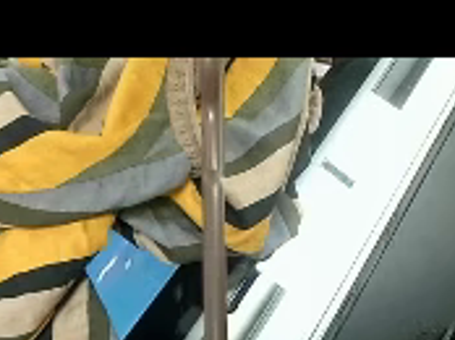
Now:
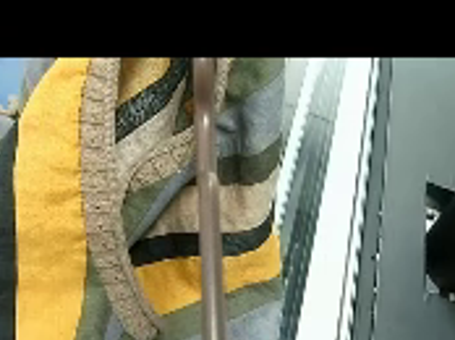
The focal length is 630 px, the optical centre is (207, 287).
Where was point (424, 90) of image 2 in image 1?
out of view
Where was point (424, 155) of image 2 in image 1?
out of view
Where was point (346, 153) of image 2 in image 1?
out of view
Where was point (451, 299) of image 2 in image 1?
out of view
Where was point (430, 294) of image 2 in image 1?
out of view
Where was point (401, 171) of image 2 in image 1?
out of view
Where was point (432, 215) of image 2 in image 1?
out of view
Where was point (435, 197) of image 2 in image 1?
out of view
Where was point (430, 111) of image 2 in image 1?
out of view
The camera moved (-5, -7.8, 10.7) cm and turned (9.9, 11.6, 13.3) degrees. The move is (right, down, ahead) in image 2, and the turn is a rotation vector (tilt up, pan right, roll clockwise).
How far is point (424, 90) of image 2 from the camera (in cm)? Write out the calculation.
Match in image 1: out of view, so can't triangulate
Estimated depth ~ 61.2 cm
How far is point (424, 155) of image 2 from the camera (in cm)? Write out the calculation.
Match in image 1: out of view, so can't triangulate
Estimated depth ~ 54.5 cm
